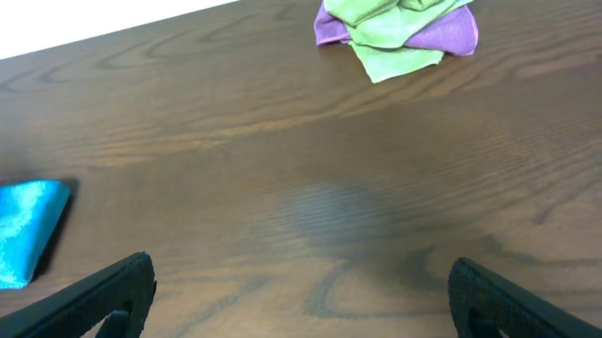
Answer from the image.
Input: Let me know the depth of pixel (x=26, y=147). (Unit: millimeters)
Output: Roughly 454 millimetres.
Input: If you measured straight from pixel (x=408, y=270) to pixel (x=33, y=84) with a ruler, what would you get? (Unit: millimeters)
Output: Roughly 682 millimetres.
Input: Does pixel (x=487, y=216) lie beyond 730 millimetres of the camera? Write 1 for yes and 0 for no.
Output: 0
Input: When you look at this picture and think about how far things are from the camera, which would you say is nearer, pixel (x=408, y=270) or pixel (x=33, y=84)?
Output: Pixel (x=408, y=270).
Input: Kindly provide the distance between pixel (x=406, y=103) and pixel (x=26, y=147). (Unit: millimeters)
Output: Roughly 551 millimetres.
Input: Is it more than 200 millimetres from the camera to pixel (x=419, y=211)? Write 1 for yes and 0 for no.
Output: 1
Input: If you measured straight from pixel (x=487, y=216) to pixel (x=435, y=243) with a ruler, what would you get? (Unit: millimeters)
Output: Roughly 59 millimetres.
